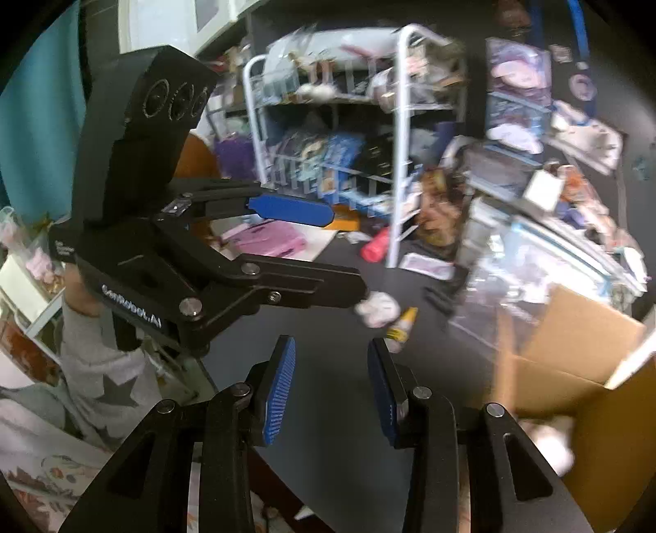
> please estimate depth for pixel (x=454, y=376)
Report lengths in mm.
261 mm
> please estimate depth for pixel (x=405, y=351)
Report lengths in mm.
295 mm
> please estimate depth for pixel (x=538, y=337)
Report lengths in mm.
141 mm
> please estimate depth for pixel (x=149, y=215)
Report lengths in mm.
103 mm
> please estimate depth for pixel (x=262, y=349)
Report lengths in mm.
313 mm
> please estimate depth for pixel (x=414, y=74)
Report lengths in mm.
224 mm
